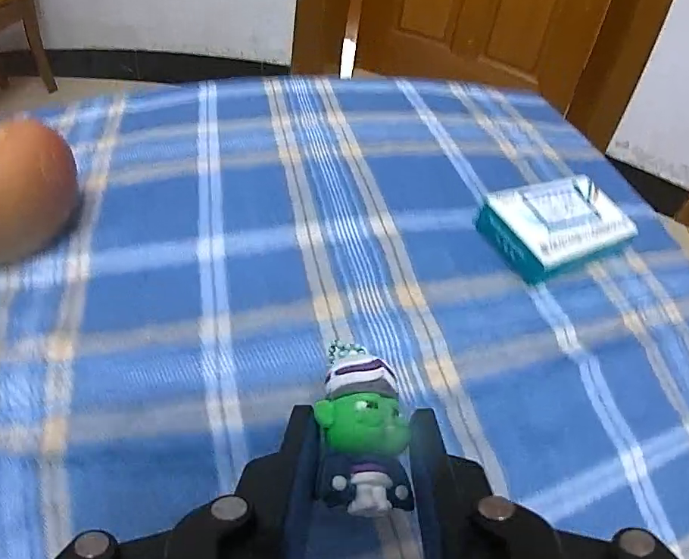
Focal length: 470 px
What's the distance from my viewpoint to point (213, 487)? Relative to the camera, point (213, 487) sits at a depth of 137 millimeters.
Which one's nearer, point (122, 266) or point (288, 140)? Depth-wise, of point (122, 266) and point (288, 140), the nearer is point (122, 266).
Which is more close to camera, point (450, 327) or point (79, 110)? Between point (79, 110) and point (450, 327), the nearer to the camera turns out to be point (450, 327).
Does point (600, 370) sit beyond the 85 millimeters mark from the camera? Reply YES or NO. YES
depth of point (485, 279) The distance from the camera to point (485, 279) is 213 millimeters.
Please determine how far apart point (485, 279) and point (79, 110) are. The direct distance between point (485, 279) and point (79, 110) works out to 295 millimeters.
